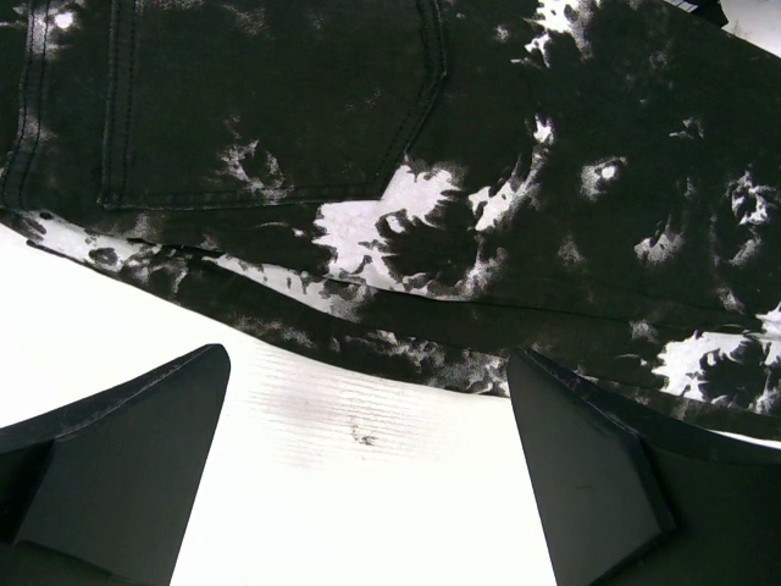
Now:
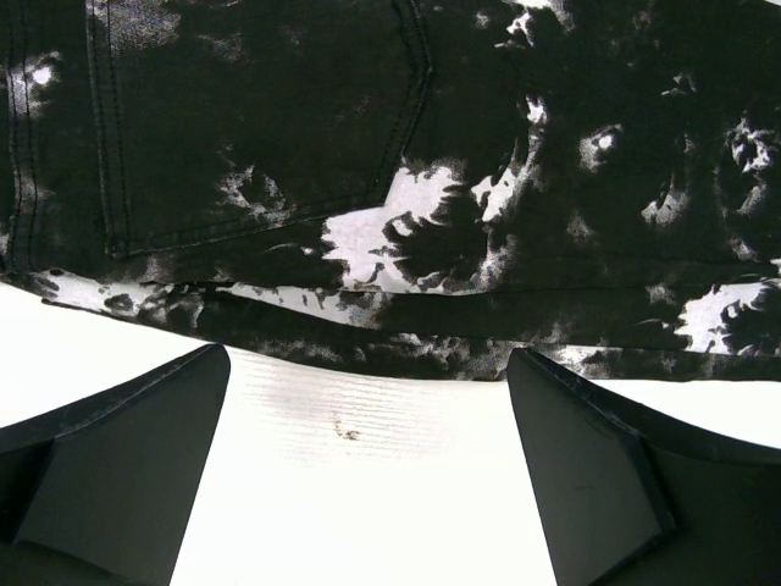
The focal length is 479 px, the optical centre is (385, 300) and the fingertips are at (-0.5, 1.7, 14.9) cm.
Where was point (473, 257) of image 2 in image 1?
[461, 264]
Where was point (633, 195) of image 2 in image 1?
[629, 229]
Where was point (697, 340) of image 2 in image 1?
[673, 382]
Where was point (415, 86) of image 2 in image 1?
[428, 87]
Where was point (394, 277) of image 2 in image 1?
[380, 272]
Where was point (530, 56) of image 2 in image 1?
[544, 77]
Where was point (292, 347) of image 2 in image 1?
[268, 327]
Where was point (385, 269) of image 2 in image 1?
[372, 262]
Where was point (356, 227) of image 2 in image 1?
[350, 217]
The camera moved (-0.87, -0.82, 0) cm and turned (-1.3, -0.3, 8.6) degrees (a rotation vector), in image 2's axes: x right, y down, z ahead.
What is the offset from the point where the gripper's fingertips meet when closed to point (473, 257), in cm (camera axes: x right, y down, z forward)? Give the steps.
In image 1: (461, 264)
Lens distortion: small
With the camera's turn undone = (461, 264) rotated by (1.3, 0.3, -8.6) degrees = (457, 242)
Disparity in x = 457 - 473 = -16 px
Pixels from centre = 457 - 385 = 72 px
Depth = (focal length * move right - pixels from centre * move ahead) / disparity = (479 * (-0.87) - 72 * 0) / (-16) = (-416.73 - 0) / (-16) = -416.73 / (-16) = 26.0 cm
Right of the camera = (x - centre x) * depth / focal length = (473 - 385) * 26.0 / 479 = 4.8 cm
Down from the camera = (y - centre y) * depth / focal length = (257 - 300) * 26.0 / 479 = -2.3 cm
Offset = (right, down, depth) - fingertips = (4.8, -2.3, 26.0) - (-0.5, 1.7, 14.9) = (5.3, -4.0, 11.1) cm
Would the fingertips close on that exact spot? no
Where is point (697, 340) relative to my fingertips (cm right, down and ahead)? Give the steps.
In image 1: (673, 382)
Lens distortion: small
With the camera's turn undone = (673, 382) rotated by (1.3, 0.3, -8.6) degrees = (684, 327)
Disparity in x = 684 - 697 = -13 px
Pixels from centre = 684 - 385 = 299 px
Depth = (focal length * move right - pixels from centre * move ahead) / disparity = (479 * (-0.87) - 299 * 0) / (-13) = (-416.73 - 0) / (-13) = -416.73 / (-13) = 32.1 cm
Right of the camera: about 21.2 cm
Down from the camera: about 2.7 cm
Offset = (right, down, depth) - fingertips = (21.2, 2.7, 32.1) - (-0.5, 1.7, 14.9) = (21.7, 1.0, 17.2) cm
Would the fingertips close on that exact spot? no
